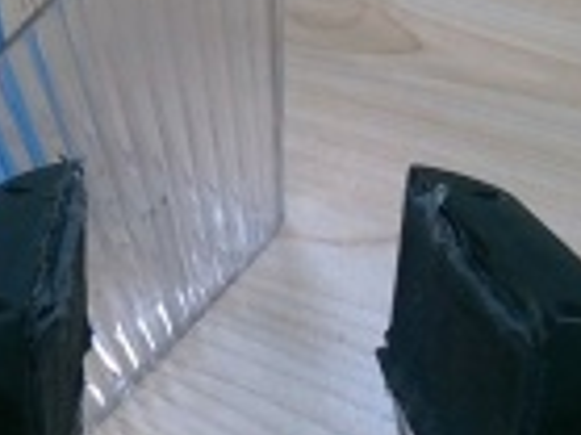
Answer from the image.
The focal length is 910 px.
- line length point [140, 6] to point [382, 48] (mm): 138
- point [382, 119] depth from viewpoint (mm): 244
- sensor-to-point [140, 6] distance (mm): 130
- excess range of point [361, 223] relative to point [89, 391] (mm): 38
